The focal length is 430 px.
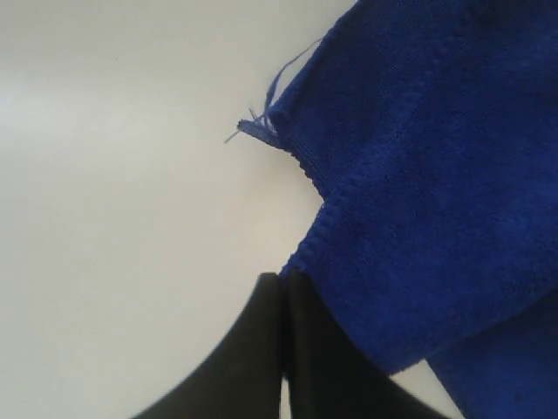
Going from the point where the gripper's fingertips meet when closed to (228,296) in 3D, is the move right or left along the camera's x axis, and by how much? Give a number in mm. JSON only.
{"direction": "left", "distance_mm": 27}

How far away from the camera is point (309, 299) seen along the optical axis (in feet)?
0.322

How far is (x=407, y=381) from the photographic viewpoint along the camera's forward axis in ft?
0.612

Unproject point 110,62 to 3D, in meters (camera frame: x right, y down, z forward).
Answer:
(-0.096, -0.073, 0.249)

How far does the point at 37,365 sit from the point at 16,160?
0.135 meters

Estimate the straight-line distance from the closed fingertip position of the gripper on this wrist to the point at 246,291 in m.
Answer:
0.106

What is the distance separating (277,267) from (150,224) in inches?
3.16

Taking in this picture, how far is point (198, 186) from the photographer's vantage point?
230mm

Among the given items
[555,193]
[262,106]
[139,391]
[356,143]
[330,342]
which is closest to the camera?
[330,342]

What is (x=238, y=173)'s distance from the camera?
0.723 ft

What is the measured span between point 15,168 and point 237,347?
0.266 meters

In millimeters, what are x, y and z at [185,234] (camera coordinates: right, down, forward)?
(-51, 24, 235)

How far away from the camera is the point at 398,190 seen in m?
0.164

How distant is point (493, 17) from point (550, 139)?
50 millimetres

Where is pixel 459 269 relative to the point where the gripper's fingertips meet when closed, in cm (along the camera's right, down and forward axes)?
(6.4, -0.3, 3.7)

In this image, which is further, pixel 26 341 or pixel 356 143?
pixel 26 341

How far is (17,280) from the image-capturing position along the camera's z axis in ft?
0.945

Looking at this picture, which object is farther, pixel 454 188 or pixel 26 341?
pixel 26 341

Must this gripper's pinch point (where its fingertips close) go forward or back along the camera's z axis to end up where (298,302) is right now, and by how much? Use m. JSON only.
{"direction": "back", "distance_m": 0.023}

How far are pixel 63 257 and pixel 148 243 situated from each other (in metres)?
0.067

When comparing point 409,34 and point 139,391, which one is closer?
point 409,34

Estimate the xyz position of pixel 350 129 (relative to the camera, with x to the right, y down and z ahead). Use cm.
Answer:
(3.1, -2.6, 18.2)

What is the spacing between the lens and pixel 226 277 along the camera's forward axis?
227mm

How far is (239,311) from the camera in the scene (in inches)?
8.83

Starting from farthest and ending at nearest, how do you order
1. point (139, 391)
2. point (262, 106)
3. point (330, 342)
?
point (139, 391), point (262, 106), point (330, 342)

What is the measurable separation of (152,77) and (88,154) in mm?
64

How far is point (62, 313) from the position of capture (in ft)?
0.899
